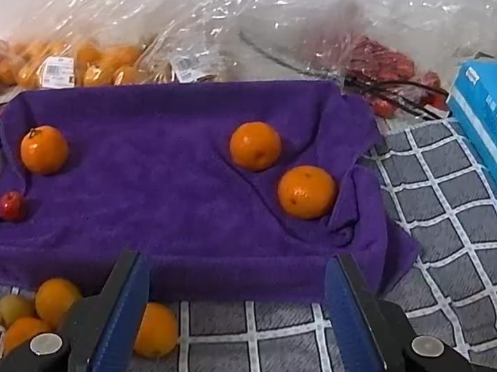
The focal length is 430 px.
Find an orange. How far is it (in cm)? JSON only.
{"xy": [307, 190], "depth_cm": 29.9}
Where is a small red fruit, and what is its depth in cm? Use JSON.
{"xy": [12, 202], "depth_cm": 31.0}
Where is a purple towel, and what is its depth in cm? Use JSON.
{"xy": [149, 180], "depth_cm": 34.4}
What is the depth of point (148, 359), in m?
0.24
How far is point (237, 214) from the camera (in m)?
0.32
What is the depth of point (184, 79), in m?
0.43
